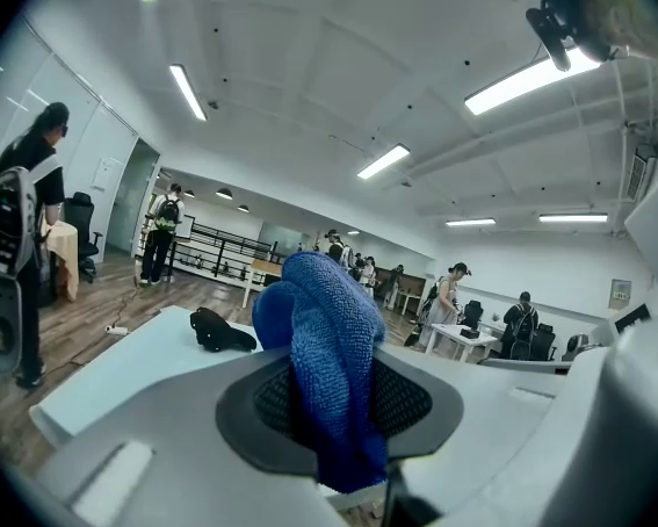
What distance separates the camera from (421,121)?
6.661 feet

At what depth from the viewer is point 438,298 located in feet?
7.325

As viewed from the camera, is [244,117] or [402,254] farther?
[402,254]

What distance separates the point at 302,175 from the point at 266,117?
58.99 inches

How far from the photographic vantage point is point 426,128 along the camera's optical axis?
6.920 ft

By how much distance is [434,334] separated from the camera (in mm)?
2007

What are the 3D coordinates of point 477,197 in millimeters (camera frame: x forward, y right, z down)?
(3013, 3323, -1462)

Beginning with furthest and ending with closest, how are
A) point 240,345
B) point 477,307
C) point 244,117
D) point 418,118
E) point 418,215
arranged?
point 418,215 > point 477,307 > point 244,117 > point 418,118 > point 240,345

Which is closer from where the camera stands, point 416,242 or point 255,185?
point 255,185

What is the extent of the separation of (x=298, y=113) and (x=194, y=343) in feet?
12.425

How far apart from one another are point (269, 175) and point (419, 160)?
3188 millimetres

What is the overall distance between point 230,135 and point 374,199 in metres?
3.886

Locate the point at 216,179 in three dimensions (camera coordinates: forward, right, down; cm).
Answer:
(322.9, -246.4, -179.7)

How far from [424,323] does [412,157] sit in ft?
9.944

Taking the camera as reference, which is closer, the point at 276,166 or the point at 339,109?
the point at 339,109

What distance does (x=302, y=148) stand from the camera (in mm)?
3649

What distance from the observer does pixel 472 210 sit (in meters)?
3.509

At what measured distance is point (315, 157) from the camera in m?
3.784

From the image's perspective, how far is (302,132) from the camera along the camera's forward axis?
3167 millimetres

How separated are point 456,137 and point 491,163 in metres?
0.812

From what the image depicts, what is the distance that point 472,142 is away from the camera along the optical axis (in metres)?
1.827

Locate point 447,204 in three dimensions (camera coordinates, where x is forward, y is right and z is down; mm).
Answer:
(3911, 3125, -1547)

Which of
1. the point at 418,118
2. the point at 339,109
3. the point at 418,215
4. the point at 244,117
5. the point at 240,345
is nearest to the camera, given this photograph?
the point at 240,345
